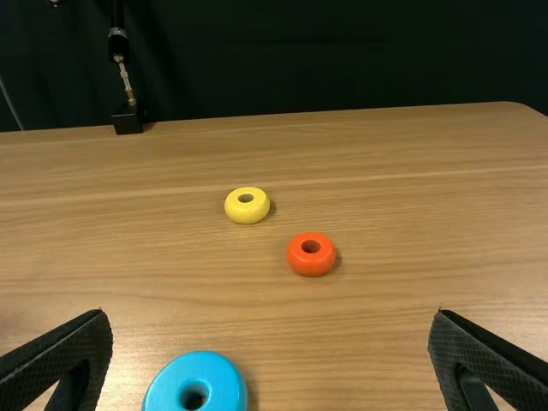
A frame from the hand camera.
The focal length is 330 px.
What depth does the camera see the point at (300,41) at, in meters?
The point at (300,41) sits about 0.636 meters away.
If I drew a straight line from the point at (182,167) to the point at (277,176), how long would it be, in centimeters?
Straight line: 13.7 centimeters.
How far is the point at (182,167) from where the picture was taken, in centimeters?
Its depth is about 46.4 centimeters.
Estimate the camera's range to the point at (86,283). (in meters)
0.301 meters, roughly.
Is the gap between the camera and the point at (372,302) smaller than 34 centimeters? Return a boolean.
True
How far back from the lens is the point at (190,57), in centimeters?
Estimated at 65.7 centimeters.
